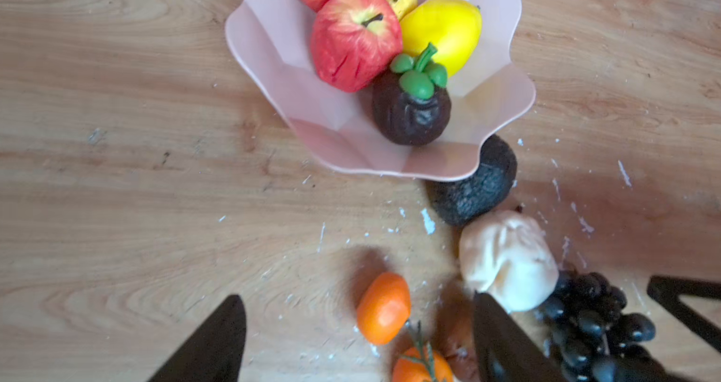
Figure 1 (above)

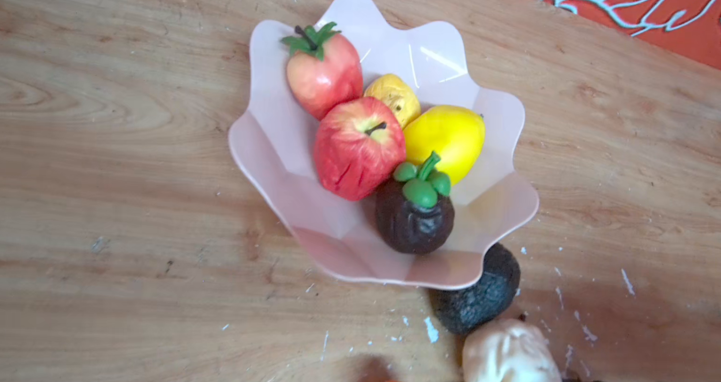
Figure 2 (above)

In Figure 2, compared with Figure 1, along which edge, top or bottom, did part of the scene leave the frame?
bottom
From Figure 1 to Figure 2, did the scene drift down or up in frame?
down
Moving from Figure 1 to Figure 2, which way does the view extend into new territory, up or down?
up
